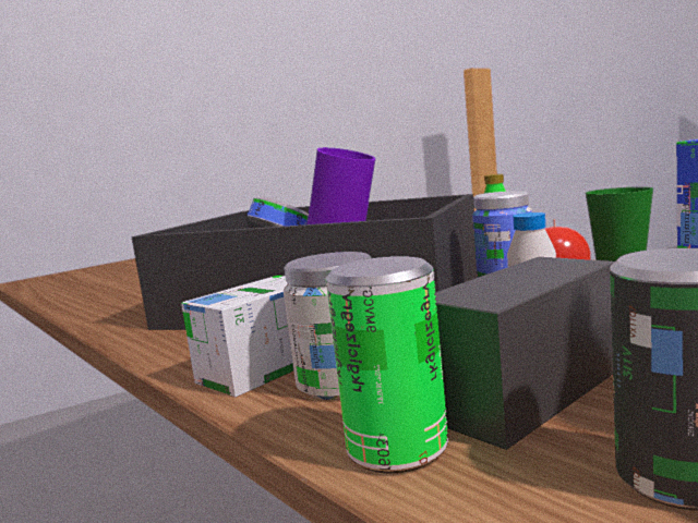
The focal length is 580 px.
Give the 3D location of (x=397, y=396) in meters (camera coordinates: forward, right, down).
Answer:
(0.334, 0.028, 0.078)

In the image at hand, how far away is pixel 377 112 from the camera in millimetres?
2870

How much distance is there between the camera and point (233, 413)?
46.4 centimetres

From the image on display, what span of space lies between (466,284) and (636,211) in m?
0.416

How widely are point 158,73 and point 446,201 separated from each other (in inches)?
76.59

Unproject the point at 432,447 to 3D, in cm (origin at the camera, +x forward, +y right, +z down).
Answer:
(34.7, 5.1, 11.2)

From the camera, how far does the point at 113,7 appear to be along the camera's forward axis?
90.98 inches

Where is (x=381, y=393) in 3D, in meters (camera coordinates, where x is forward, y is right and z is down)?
(0.334, 0.019, 0.077)

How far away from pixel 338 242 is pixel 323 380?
20.7cm

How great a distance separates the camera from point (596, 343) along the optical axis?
0.422 meters

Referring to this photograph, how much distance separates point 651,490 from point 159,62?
8.170 feet

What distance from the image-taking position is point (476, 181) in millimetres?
2504

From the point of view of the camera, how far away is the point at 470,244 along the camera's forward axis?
78.6 centimetres

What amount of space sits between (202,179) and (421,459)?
233.6 centimetres

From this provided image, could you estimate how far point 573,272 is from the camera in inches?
16.32

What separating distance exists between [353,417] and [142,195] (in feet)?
7.478

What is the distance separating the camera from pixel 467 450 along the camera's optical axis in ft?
1.187

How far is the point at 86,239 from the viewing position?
2.360 meters
